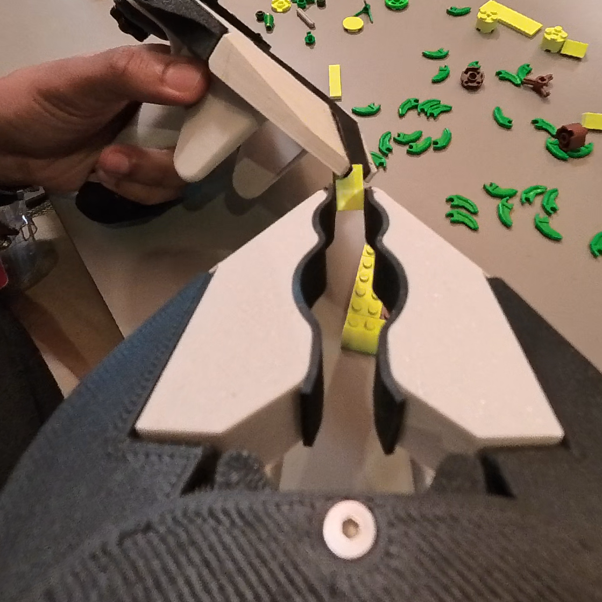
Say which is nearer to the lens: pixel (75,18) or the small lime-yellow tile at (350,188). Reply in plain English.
Going with the small lime-yellow tile at (350,188).
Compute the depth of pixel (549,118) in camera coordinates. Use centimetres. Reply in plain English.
Depth: 25.2 centimetres.
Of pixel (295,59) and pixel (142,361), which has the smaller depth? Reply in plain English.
It looks like pixel (142,361) is nearer.
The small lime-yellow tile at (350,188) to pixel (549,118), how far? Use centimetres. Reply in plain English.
19.7 centimetres
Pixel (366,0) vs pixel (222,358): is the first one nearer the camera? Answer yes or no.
No
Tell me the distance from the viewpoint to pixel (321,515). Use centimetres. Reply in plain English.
Its depth is about 5.6 centimetres.
